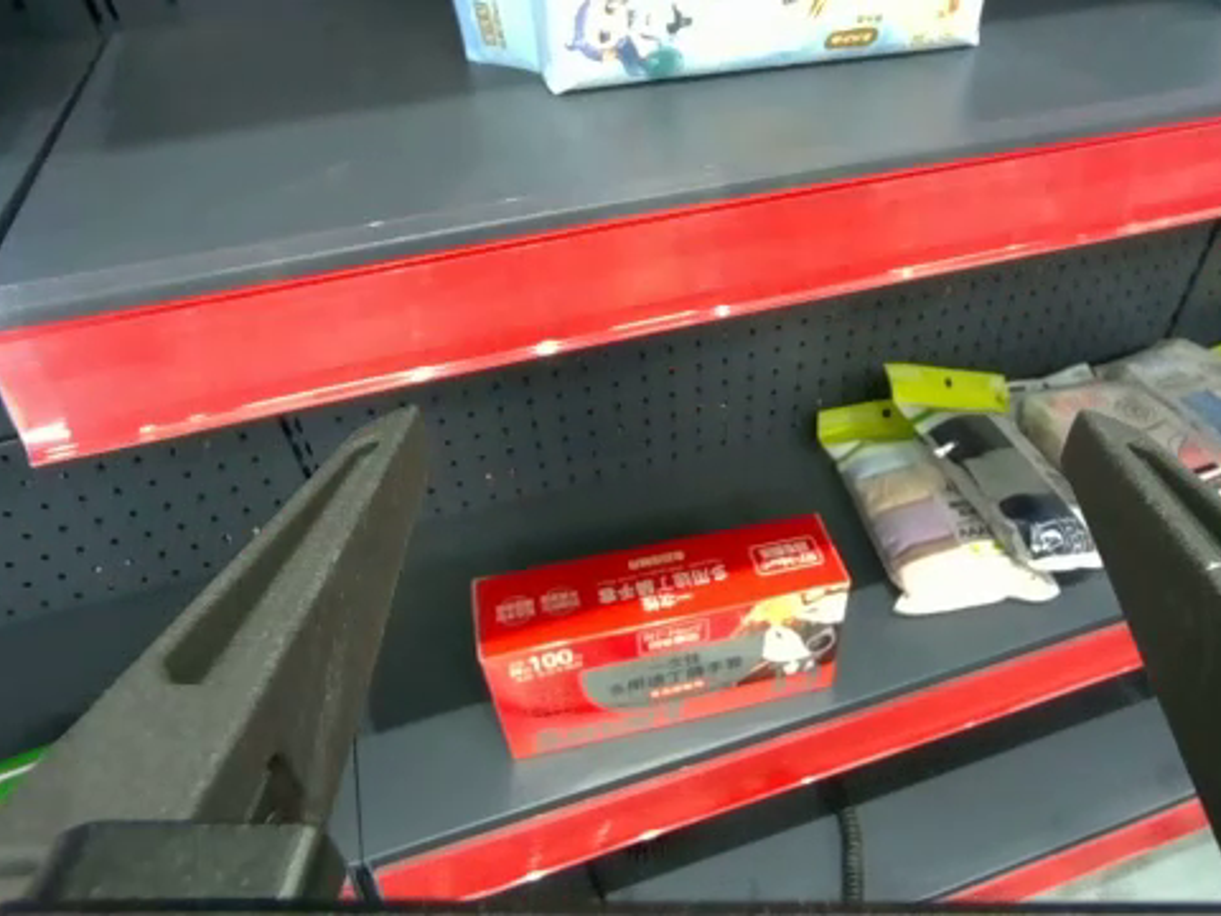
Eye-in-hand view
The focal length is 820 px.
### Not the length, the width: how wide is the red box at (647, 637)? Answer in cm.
12.5 cm.

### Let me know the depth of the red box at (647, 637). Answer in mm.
504 mm.

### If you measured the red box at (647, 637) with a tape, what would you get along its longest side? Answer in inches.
9.0 in.

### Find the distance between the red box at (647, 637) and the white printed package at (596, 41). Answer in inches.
12.8 in.

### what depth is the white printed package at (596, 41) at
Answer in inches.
13.3 in.

